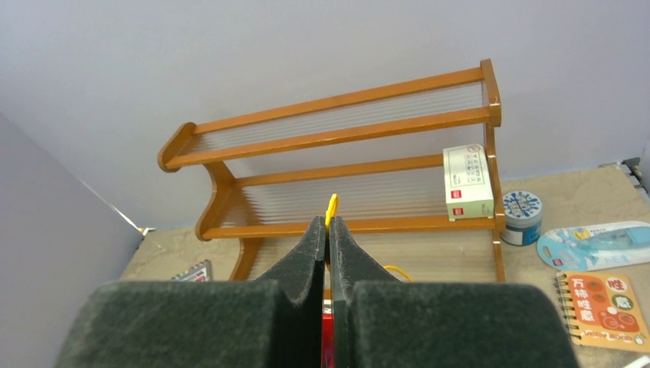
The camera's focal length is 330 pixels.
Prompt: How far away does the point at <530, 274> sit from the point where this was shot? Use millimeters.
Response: 508 millimeters

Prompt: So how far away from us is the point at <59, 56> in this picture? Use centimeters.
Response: 57.7 centimeters

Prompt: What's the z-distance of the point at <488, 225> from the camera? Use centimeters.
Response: 41.2 centimeters

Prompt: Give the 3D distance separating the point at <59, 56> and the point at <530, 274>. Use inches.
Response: 34.1 inches

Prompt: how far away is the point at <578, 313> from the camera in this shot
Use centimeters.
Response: 44.0 centimeters

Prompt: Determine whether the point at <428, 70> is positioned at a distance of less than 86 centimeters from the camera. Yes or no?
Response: yes

